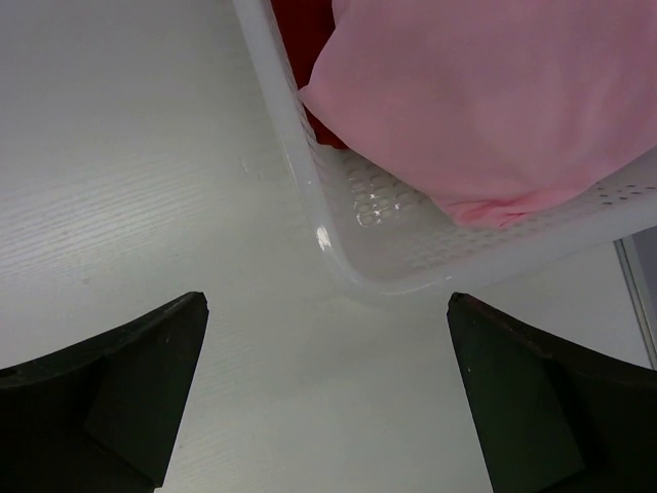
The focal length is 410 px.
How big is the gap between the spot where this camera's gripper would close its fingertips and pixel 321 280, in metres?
0.164

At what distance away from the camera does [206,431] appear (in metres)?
0.303

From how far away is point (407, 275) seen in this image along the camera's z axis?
220mm

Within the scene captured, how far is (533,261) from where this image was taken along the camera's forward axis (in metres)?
0.223

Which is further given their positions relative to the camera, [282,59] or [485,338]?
[282,59]

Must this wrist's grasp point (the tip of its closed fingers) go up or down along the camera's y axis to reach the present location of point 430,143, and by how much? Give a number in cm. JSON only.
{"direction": "up", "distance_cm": 8.1}

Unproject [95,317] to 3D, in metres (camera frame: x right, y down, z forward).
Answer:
(-0.168, 0.054, 0.294)

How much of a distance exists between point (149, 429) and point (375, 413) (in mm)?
245

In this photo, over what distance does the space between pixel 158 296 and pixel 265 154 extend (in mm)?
133

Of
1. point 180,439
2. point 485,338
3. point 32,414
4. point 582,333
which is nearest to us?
point 32,414

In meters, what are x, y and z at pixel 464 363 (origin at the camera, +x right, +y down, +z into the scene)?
(0.045, 0.038, 0.130)

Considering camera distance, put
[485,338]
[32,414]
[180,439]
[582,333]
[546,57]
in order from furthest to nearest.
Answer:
[582,333] → [180,439] → [546,57] → [485,338] → [32,414]

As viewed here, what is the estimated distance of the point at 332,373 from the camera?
12.34 inches

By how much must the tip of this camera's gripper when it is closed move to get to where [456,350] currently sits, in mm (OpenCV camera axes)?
(45, 16, -10)

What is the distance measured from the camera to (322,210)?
21.0cm

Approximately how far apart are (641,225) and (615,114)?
0.066m

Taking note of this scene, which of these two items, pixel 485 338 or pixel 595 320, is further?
pixel 595 320

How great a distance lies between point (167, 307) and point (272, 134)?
0.693 ft

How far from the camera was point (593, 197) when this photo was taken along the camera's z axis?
0.250 meters

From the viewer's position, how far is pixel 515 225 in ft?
0.808

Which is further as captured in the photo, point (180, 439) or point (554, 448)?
point (180, 439)

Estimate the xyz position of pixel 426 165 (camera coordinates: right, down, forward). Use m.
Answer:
(0.063, -0.049, 0.250)

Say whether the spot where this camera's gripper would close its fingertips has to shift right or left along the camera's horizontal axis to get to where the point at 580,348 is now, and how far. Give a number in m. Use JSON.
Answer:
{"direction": "right", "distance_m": 0.056}

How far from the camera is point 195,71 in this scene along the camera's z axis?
11.94 inches

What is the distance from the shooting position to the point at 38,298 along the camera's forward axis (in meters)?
0.290

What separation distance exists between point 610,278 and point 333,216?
0.271 metres

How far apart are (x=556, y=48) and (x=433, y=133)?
7.2 cm
